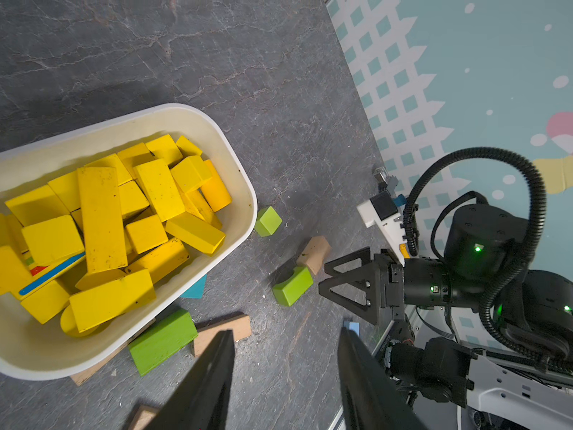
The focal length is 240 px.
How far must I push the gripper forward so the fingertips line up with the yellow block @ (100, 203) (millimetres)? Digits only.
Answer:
140
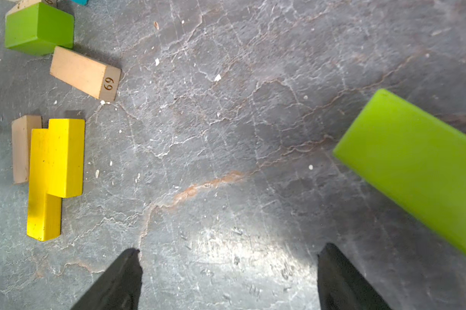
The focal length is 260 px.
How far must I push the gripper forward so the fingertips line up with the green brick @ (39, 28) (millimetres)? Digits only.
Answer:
159
